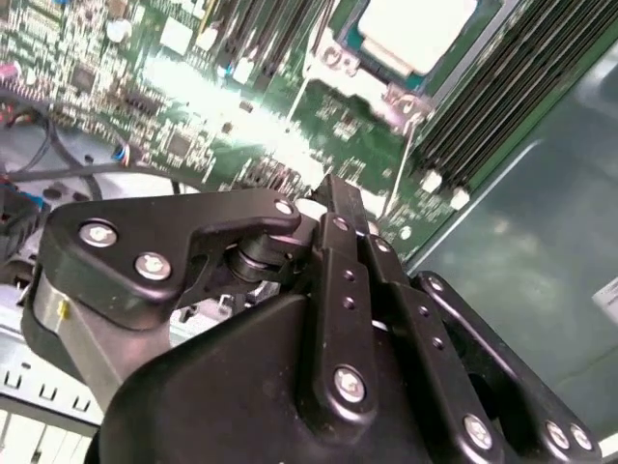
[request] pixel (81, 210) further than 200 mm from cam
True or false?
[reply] false
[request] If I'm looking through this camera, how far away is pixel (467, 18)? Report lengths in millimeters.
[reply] 177 mm
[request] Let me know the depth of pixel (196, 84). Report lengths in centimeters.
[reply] 20.4 cm
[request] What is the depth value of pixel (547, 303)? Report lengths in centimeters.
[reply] 25.5 cm
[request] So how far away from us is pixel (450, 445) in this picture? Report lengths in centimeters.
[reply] 6.4 cm
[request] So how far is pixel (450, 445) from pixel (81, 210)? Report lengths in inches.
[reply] 3.2 in
